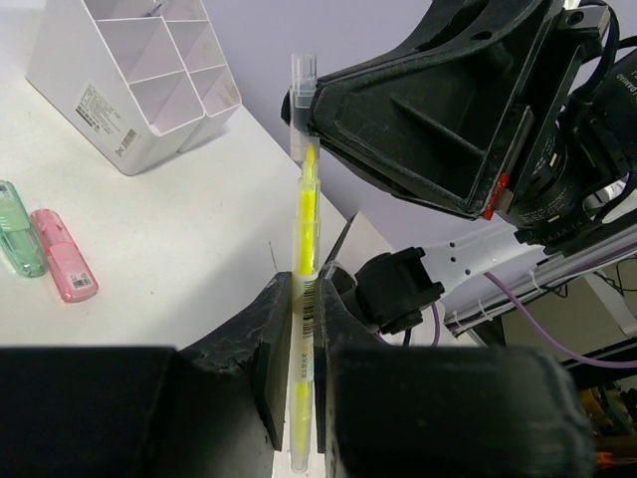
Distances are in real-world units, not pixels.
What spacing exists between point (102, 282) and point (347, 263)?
380mm

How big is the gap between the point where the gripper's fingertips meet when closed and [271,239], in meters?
0.388

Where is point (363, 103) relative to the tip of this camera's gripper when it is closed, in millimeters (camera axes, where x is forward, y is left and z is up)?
(-18, -21, 63)

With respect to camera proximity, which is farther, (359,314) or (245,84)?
(245,84)

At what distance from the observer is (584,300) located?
9.362 ft

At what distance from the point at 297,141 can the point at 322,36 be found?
0.576 meters

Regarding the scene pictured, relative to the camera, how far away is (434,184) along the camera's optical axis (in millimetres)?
149

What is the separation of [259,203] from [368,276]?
20.1 centimetres

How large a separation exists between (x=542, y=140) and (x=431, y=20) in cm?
7.4

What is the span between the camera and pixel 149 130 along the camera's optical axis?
0.372m

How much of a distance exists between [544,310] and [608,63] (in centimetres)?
332.5

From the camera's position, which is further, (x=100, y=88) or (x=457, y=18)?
(x=100, y=88)

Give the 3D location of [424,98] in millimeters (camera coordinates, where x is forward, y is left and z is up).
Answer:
(147, -40, 55)

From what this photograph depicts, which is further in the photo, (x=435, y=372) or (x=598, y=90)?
(x=598, y=90)

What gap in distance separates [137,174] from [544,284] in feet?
2.183

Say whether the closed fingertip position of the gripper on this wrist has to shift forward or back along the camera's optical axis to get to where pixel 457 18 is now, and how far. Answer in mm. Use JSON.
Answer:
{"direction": "forward", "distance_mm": 20}

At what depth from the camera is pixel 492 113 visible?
15.8 cm

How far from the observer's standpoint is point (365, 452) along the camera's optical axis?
0.029 metres

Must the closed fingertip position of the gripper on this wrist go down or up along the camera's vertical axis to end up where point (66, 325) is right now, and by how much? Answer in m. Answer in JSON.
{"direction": "down", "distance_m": 0.047}

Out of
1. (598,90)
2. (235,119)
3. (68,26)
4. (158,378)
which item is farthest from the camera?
(235,119)

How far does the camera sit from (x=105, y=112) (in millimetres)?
377

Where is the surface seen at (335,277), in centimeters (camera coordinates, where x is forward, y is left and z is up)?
(57.3, -2.5, -5.1)

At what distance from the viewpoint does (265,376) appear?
0.066m

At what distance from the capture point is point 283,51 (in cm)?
65.3

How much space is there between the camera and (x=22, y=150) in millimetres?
346

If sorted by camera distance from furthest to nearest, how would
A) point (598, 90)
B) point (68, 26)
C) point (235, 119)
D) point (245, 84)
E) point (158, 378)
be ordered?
1. point (245, 84)
2. point (235, 119)
3. point (68, 26)
4. point (598, 90)
5. point (158, 378)

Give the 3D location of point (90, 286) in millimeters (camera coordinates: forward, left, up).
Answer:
(313, 184, -35)
